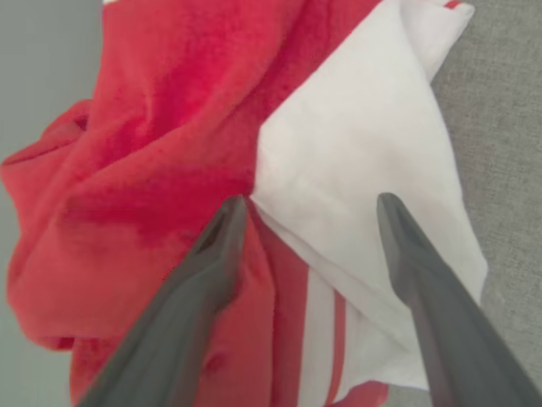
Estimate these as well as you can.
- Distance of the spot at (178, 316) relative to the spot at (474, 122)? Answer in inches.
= 4.9
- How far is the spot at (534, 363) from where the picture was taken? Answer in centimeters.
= 12.8
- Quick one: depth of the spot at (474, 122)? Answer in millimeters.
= 122
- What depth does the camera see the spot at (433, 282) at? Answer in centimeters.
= 7.0
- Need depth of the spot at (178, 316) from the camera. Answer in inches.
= 2.9
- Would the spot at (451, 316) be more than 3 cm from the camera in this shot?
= Yes.
